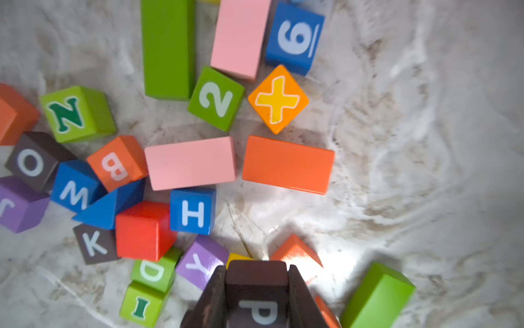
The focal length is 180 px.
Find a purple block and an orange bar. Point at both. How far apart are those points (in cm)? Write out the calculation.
Purple block: pixel (206, 255), depth ≈ 13.5 cm
Orange bar: pixel (284, 164), depth ≈ 12.3 cm
Difference in the image plane ≈ 8.3 cm
Depth difference = 13.5 - 12.3 = 1.2 cm
Straight-line distance = √(difference in the image plane² + depth difference²) = √(8.3² + 1.2²) = 8.4 cm
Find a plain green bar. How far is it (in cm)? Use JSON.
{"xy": [168, 16], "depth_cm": 10.9}
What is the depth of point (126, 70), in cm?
12.9
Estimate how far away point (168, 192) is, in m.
0.143
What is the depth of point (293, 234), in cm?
14.5
